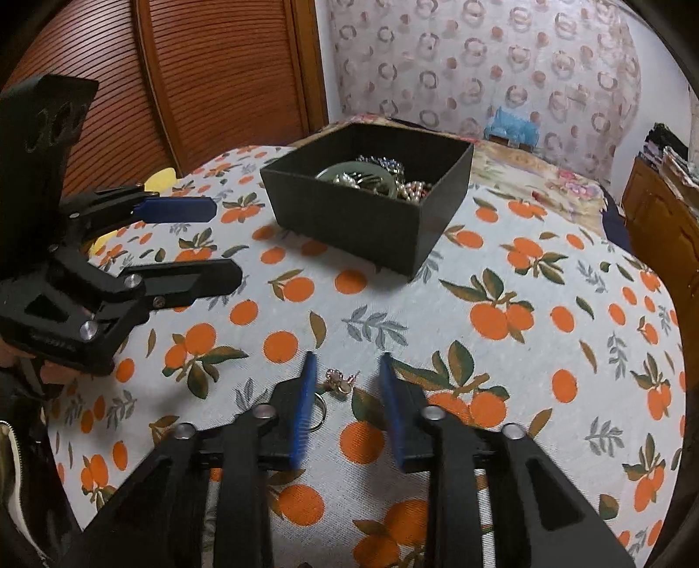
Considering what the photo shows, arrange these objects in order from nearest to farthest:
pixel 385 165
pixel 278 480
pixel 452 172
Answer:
pixel 278 480, pixel 452 172, pixel 385 165

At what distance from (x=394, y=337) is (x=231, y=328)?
10.3 cm

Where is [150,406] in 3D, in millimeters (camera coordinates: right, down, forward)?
(-129, 72, 129)

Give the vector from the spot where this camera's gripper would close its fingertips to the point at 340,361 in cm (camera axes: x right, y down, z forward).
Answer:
(-0.5, 0.0, 1.4)

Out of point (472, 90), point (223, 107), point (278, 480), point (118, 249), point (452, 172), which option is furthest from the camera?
point (472, 90)

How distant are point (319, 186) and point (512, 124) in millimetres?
1948

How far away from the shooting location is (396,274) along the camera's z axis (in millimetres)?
178

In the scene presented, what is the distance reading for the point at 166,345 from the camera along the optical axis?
159mm

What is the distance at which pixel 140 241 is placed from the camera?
0.256 metres

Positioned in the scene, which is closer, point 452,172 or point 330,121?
point 452,172

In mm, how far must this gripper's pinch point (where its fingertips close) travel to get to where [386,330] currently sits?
35

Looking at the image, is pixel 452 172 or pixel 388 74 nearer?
pixel 452 172

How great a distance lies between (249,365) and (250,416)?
0.080 m

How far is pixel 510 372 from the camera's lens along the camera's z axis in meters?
0.125

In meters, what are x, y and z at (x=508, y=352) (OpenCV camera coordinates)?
(0.092, 0.033, 0.132)

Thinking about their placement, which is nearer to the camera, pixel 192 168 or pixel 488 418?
pixel 488 418

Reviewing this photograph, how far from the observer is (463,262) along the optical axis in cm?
17.8

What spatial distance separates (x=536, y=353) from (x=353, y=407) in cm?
11.1

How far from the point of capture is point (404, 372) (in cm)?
13.5

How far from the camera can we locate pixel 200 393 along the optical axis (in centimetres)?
13.5

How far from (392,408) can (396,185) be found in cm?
16.8

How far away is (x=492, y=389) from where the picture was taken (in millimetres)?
121

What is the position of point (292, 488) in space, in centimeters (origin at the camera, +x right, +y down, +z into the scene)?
(-2.6, 9.2, 10.2)

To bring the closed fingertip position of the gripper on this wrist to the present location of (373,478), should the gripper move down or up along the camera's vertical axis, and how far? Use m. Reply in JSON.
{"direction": "down", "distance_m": 0.048}

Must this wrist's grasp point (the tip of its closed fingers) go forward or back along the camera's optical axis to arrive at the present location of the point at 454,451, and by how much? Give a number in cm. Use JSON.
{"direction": "back", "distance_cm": 6.7}

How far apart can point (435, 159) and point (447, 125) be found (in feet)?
6.319

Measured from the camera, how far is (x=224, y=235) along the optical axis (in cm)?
22.9
